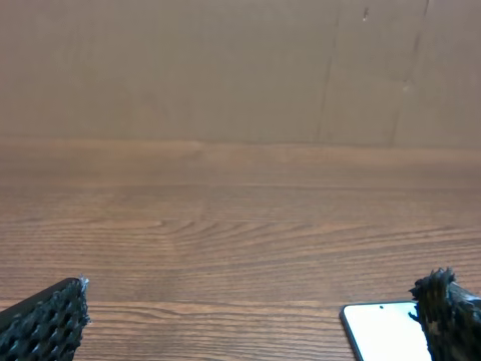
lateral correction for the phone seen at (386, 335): right
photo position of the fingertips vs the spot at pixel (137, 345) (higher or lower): higher
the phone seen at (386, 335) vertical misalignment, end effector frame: down: 16 cm
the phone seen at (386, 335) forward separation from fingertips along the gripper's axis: 12 cm
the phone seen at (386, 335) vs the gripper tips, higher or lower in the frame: lower
